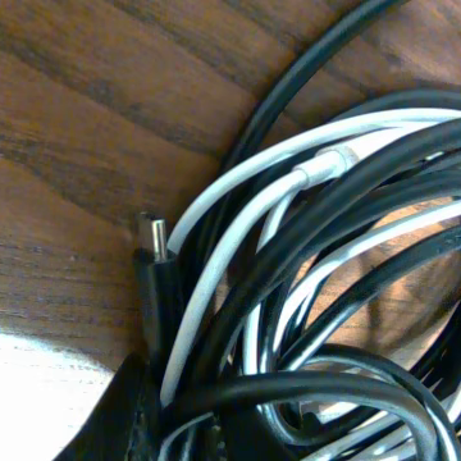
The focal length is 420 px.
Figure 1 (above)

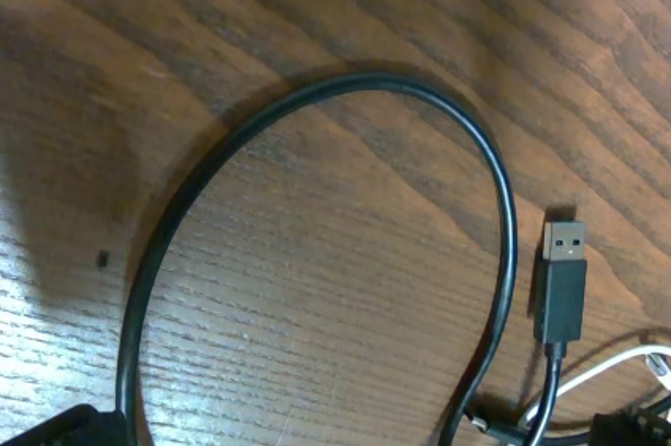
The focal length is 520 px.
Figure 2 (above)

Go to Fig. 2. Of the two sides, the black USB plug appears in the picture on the right.
